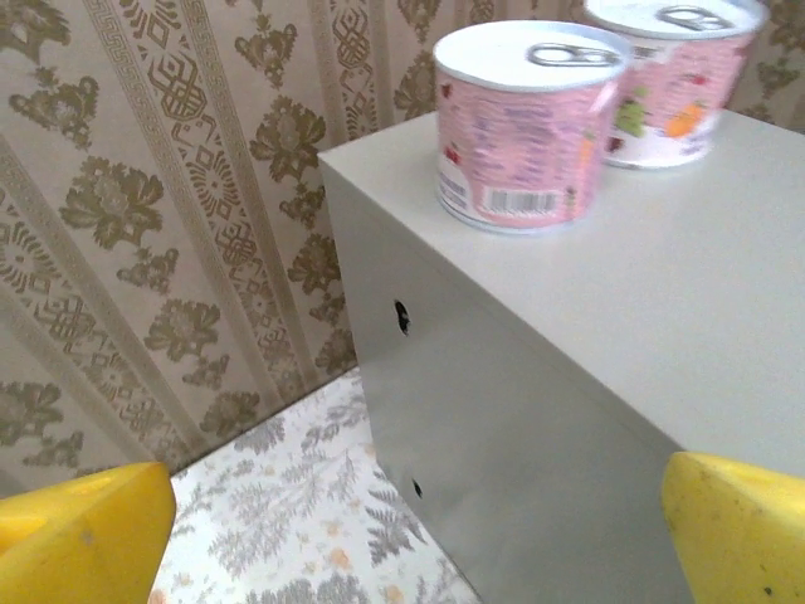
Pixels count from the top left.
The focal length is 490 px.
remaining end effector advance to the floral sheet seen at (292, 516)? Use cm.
26.8 centimeters
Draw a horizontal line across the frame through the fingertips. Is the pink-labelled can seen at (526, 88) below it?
No
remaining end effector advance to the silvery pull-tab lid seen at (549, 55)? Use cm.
14.0 centimeters
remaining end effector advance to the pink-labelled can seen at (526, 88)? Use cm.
11.4 centimeters
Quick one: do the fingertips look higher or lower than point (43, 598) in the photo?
Higher
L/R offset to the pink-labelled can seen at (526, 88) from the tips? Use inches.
Right 1.5 inches
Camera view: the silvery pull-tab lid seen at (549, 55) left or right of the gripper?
Right
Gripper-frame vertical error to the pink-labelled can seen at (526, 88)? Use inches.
Up 2.6 inches
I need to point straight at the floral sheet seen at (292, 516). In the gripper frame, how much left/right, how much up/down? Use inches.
Left 4.5 inches, down 12.8 inches
